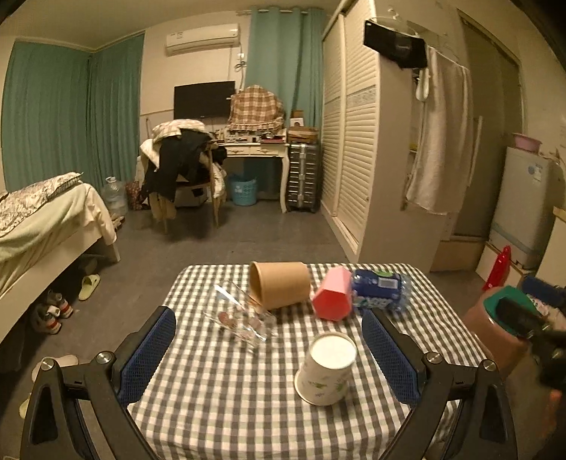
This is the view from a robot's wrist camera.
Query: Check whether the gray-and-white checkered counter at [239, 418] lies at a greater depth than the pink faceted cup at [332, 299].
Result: no
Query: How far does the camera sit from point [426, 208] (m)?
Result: 1.143 meters
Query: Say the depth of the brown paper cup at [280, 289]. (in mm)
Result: 352 millimeters
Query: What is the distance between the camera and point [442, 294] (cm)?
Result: 119.1 centimeters
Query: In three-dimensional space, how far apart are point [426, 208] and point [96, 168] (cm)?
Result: 392.8 centimeters
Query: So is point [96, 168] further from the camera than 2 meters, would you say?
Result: yes
